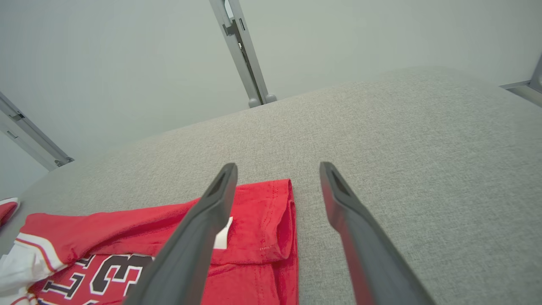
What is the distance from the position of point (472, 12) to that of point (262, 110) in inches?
28.78

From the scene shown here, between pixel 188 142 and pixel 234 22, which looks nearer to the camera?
pixel 188 142

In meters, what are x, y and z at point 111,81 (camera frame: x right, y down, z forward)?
(-0.615, -0.269, 0.784)

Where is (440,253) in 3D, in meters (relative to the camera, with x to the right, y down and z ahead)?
(0.128, 0.077, 0.155)

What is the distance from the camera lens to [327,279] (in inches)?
6.49

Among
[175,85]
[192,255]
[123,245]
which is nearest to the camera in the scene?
[192,255]

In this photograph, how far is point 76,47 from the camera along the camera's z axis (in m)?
0.70

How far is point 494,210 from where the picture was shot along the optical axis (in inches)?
6.48

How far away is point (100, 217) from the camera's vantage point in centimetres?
27.8

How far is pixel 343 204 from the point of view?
0.266 ft

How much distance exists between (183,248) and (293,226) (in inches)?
5.76

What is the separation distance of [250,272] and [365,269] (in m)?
0.14

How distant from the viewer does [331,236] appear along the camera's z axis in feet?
0.61

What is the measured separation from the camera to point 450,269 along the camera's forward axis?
0.480 feet

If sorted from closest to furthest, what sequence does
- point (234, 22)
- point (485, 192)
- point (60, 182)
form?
point (485, 192) → point (60, 182) → point (234, 22)

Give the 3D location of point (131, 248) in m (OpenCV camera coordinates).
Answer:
(-0.158, 0.108, 0.231)

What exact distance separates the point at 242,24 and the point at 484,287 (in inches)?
30.27

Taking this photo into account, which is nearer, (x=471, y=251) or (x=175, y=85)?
(x=471, y=251)

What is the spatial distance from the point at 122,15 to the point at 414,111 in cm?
85.8

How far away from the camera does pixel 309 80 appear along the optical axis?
0.77 m

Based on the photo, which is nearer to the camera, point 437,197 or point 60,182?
point 437,197

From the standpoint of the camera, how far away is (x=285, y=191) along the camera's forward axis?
21.1 cm

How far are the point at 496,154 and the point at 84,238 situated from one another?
0.46 m
